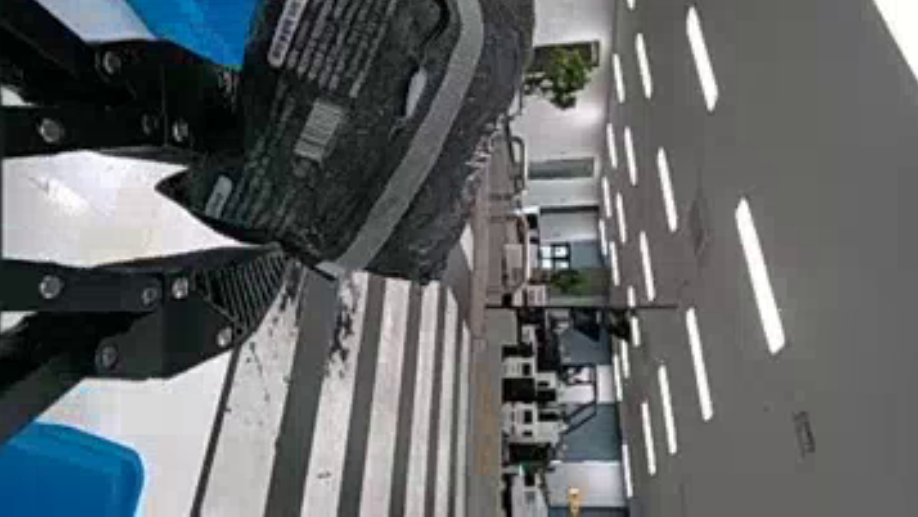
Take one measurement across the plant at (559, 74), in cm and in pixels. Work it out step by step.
Physical size ≈ 88.0 cm
Edges: (546, 97), (574, 51)
Size in the image = √((574 − 546)² + (97 − 51)²) = 54 px
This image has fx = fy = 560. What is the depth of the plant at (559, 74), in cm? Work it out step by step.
Distance = focal length × physical size / size in the image = 560 × 88.0 / 54 = 912.6 cm
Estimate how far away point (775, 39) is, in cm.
399.1
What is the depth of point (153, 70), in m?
0.167
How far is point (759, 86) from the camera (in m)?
4.288
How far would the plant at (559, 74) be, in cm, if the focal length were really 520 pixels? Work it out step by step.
Distance = focal length × physical size / size in the image = 520 × 88.0 / 54 = 847.4 cm
